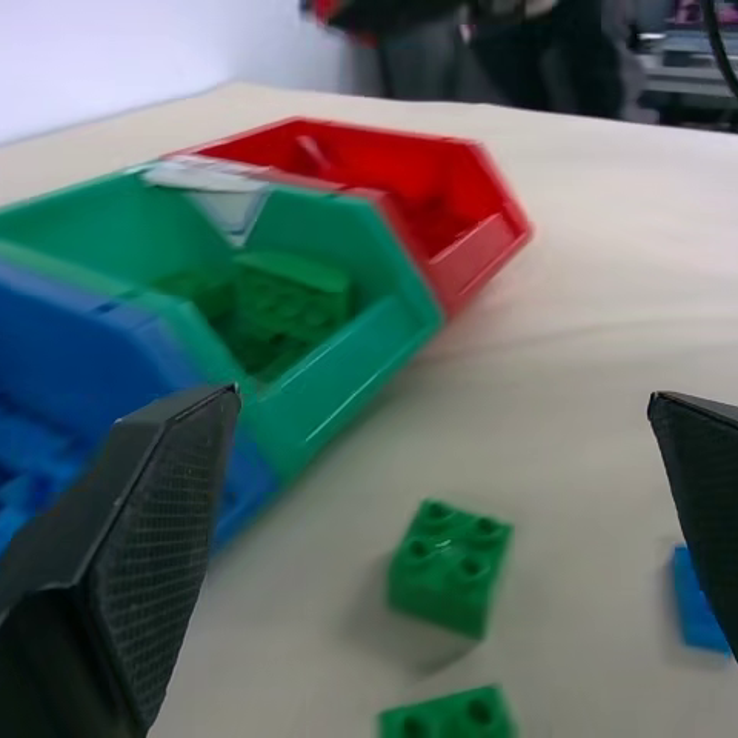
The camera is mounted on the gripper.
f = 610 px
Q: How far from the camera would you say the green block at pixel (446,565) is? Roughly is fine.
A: Close to 7 inches.
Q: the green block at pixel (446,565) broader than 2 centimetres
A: Yes
